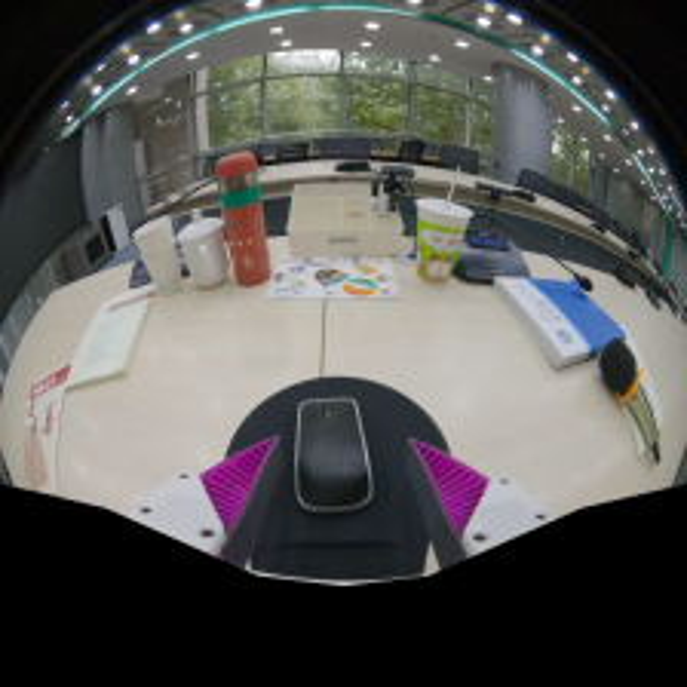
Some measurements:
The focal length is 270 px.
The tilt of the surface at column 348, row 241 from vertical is 10 degrees.
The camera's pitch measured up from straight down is 45 degrees.
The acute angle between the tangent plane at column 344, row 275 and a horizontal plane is 0 degrees.
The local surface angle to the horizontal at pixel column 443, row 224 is 90 degrees.
